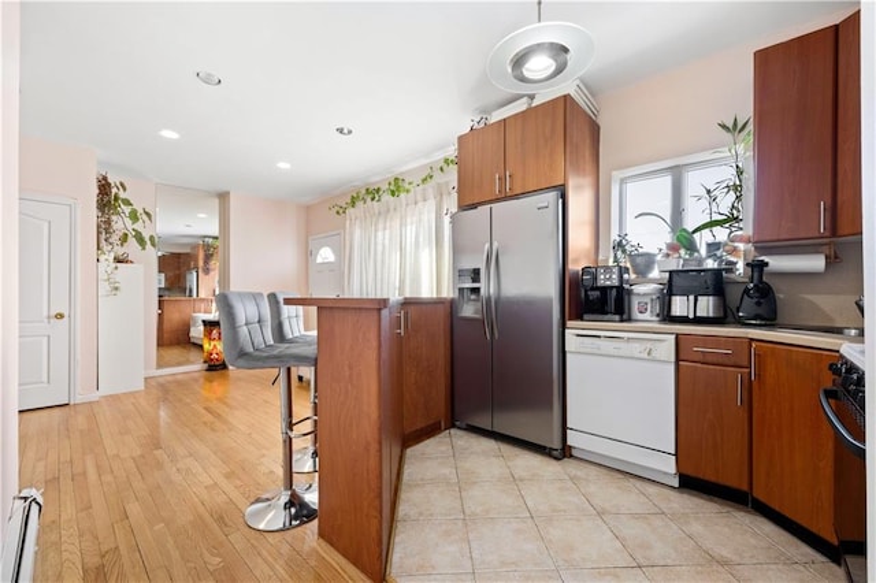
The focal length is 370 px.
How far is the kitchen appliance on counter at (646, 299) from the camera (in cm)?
250.6
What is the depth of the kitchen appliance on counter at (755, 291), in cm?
204.7
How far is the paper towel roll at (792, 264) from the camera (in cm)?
202.1
